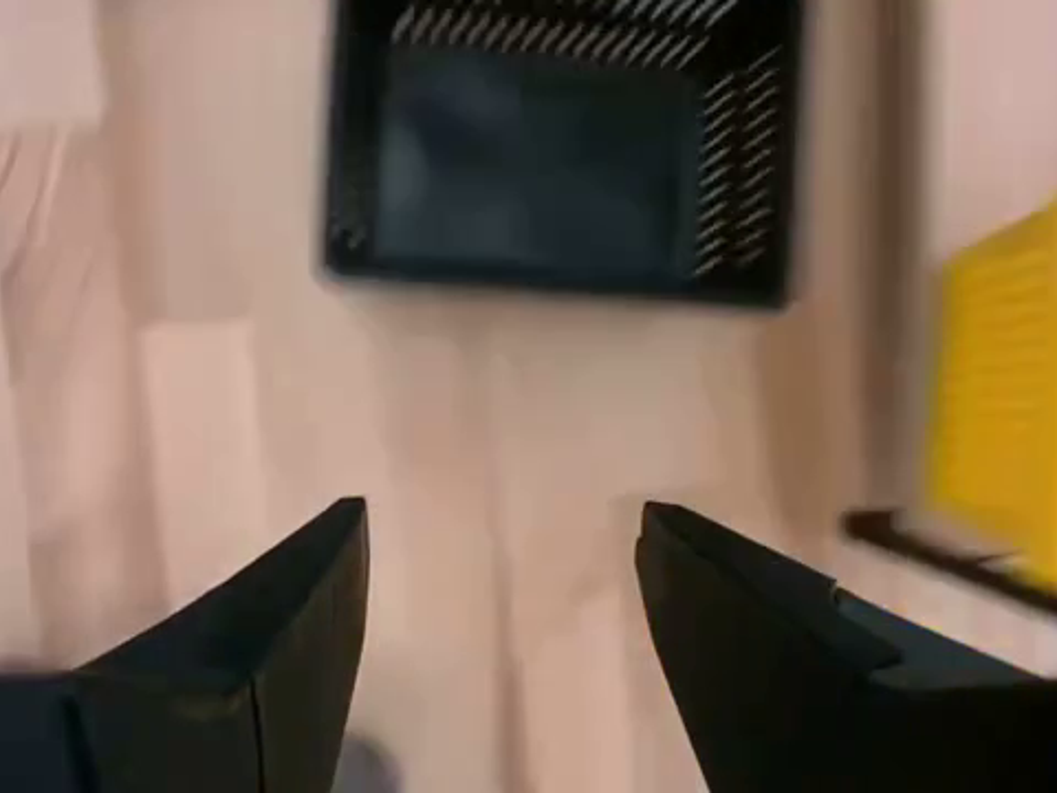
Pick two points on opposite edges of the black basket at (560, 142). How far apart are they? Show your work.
Physical size ≈ 15.5 cm
Edge pixels: (326, 135), (796, 155)
Size in the image = √((796 - 326)² + (155 - 135)²) = 470 px
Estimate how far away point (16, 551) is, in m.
0.281
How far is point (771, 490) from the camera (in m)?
0.304
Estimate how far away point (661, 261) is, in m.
0.289
